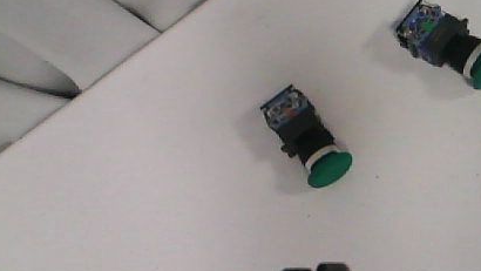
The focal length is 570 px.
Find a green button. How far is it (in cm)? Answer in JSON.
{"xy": [333, 166], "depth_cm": 41.0}
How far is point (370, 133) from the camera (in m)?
0.44
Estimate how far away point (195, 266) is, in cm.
44.1
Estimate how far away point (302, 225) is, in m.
0.43
